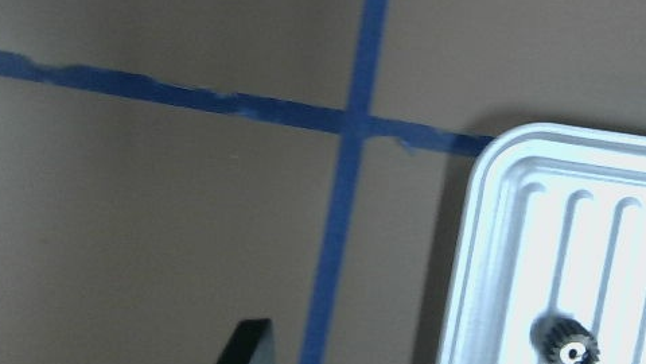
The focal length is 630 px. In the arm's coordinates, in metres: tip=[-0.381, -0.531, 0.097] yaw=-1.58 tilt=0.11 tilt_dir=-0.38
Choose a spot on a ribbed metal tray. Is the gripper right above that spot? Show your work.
Ribbed metal tray: pixel (603, 228)
Where the gripper would land: (434, 242)
Offset right in the picture ≈ 0.070 m
Offset up in the picture ≈ 0.004 m
Picture right, in the arm's axes = (cos(yaw), sin(yaw)) = (cos(-1.58), sin(-1.58)) = (-0.009, -1.000)
Picture up, in the arm's axes = (-sin(yaw), cos(yaw)) = (1.000, -0.009)
Move = offset right × picture right + offset up × picture up = 0.070 × (-0.009, -1.000) + 0.004 × (1.000, -0.009) = (0.003, -0.070) m
New position = tip + move = (-0.381, -0.531) + (0.003, -0.070) = (-0.378, -0.601) m
Length of the move = √(0.003² + (-0.070)²) = 0.070 m
Lined up (within 0.02 m)? 0.070 ≥ 0.02, so no
